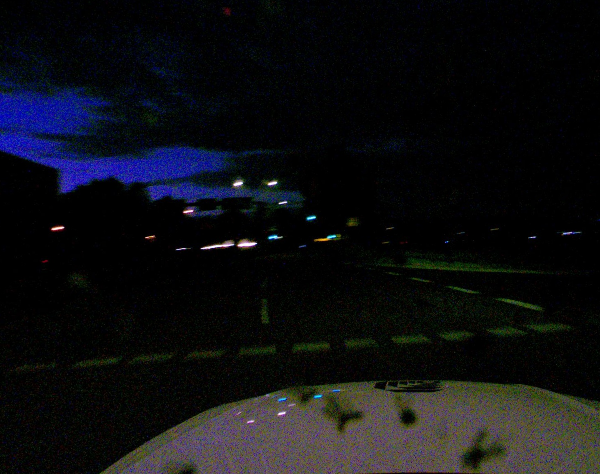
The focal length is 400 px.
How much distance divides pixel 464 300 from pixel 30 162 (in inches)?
3177

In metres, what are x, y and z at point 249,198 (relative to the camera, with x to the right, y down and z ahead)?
(-6.27, -5.19, 59.99)

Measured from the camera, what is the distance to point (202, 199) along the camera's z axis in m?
60.6

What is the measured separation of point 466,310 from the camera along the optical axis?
7.14 meters

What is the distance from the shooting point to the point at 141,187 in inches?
3011

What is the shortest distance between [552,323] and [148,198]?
76.6 metres

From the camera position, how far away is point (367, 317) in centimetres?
753

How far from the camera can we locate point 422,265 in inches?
692

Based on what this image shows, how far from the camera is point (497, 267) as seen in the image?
14027 mm

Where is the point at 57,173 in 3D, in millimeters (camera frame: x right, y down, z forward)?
(-39943, -10911, 82481)

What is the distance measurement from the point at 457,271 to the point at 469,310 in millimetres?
8550

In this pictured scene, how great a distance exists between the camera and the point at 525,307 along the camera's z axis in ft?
22.4

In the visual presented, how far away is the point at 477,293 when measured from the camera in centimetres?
901

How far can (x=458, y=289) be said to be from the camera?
10.0m

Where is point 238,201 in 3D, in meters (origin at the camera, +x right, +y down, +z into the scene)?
(-7.59, -4.74, 58.82)

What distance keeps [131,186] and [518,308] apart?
76621 millimetres
